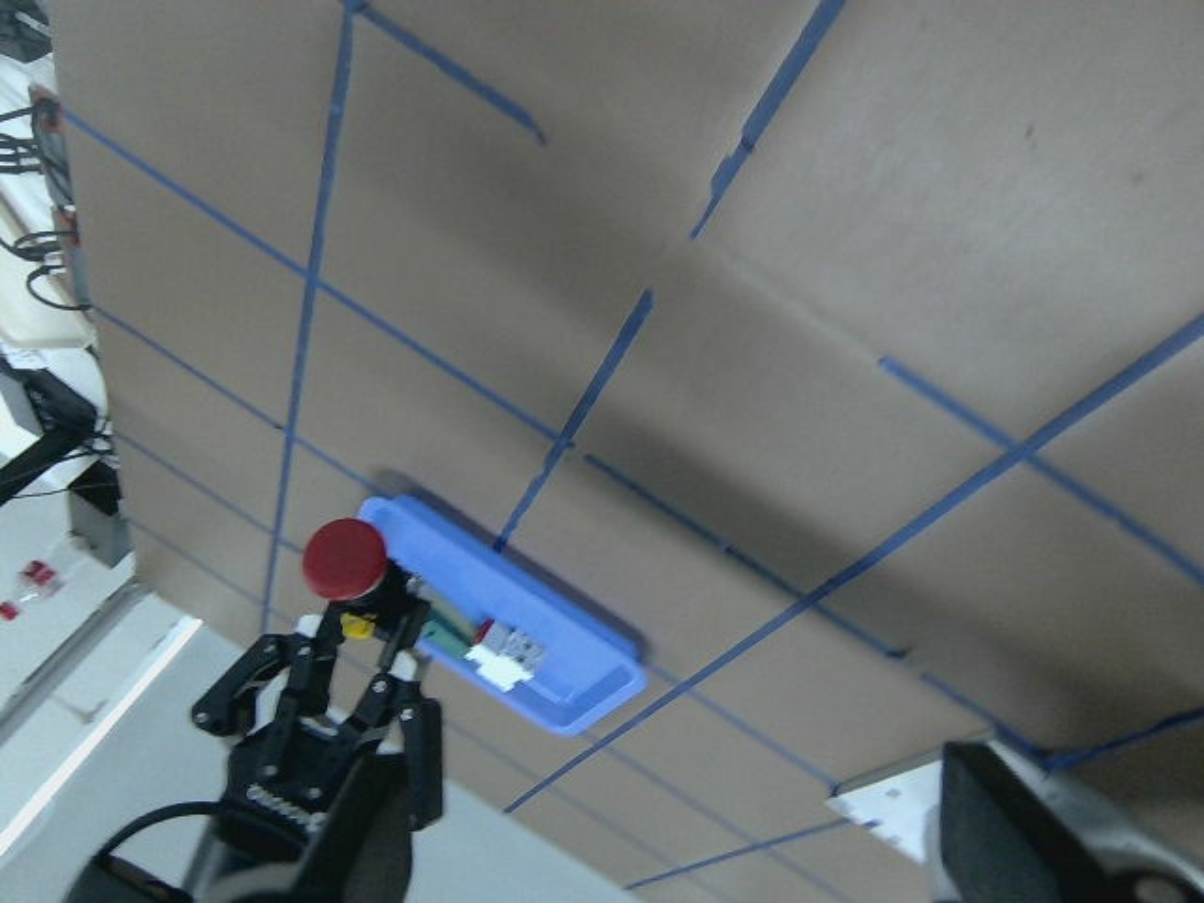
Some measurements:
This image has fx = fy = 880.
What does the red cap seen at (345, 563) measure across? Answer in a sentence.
I'd estimate 4.7cm.
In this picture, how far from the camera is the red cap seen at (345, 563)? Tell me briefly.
Estimated at 47.8cm.
